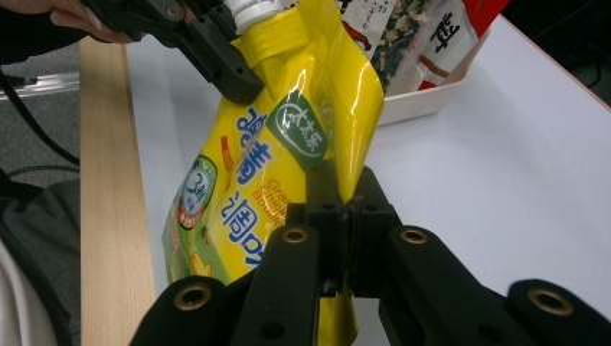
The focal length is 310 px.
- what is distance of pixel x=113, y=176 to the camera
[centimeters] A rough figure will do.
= 28
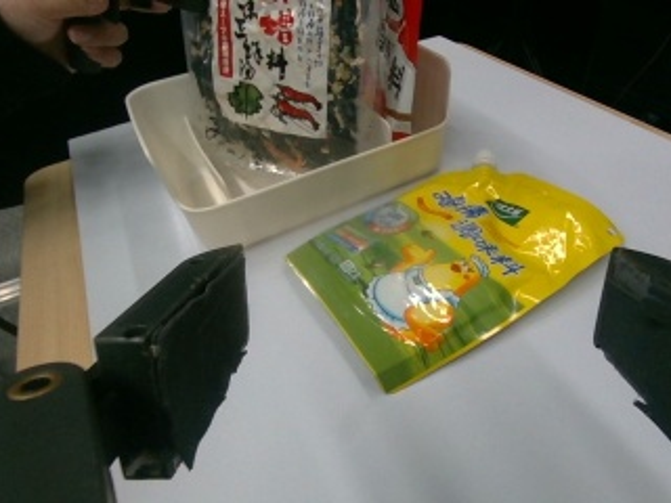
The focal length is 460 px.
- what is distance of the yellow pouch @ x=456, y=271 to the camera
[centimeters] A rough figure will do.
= 28
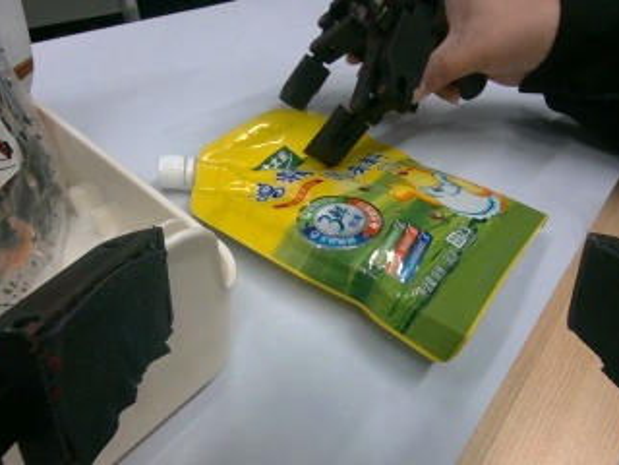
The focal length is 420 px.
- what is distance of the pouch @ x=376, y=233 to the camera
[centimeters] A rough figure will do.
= 20
